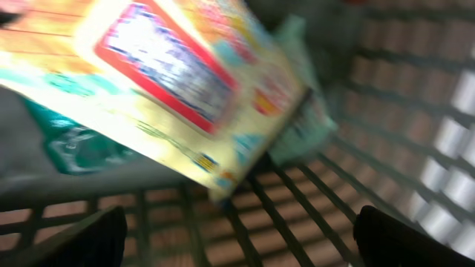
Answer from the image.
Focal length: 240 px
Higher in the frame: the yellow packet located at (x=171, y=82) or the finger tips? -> The yellow packet located at (x=171, y=82)
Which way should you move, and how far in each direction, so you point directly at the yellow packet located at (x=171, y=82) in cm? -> 3.6 centimeters to the left, 3.9 centimeters up
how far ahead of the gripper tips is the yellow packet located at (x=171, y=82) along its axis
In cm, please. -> Approx. 6.1 centimeters
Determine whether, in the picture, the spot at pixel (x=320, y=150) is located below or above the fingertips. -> Above
